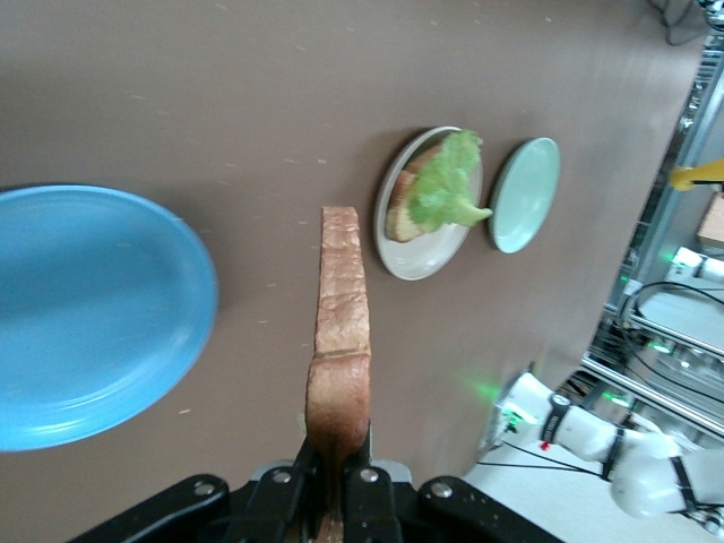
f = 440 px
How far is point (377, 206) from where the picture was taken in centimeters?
Maybe 49.9 cm.
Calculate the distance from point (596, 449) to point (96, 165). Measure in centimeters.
Best guess: 135.1 cm.
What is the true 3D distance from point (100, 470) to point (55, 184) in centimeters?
About 25.8 cm.
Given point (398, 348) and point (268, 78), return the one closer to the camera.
point (268, 78)
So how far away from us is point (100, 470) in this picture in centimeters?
It's 38.9 cm away.
